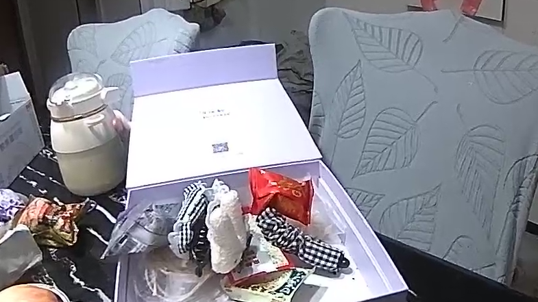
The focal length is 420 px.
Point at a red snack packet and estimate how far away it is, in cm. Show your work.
Location: (279, 194)
Opposite edges: (250, 189), (312, 203)
Span in pixels = √((312 - 250)² + (203 - 189)²) = 64 px
True span ≈ 6.2 cm
Distance = focal length · true span / span in pixels = 420 · 6.2 / 64 = 40.7 cm
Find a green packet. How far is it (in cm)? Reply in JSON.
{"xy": [269, 283], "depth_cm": 37.0}
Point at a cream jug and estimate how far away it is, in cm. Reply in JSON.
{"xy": [83, 143], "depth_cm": 49.6}
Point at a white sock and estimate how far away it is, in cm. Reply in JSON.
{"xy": [227, 225], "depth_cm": 34.9}
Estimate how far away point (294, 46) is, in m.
2.119
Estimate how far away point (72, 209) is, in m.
0.476
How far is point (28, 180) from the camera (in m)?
0.612
